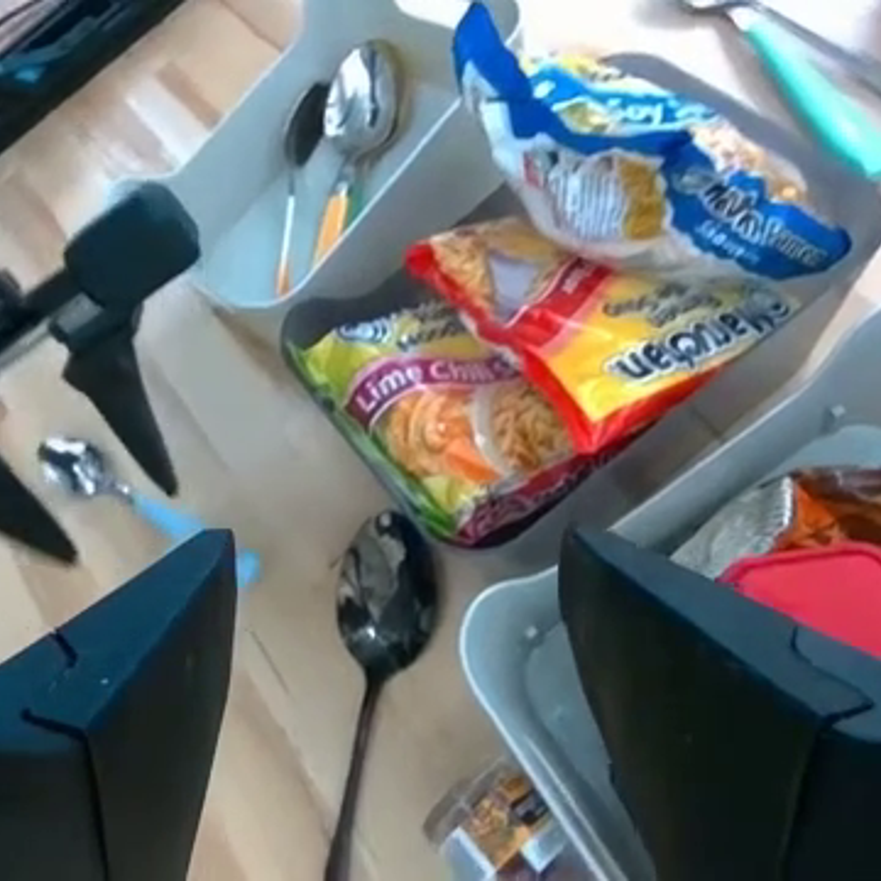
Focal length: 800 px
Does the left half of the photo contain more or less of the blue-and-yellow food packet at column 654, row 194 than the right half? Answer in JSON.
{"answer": "less"}
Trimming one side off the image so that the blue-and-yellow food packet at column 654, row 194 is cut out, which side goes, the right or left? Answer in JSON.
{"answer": "right"}
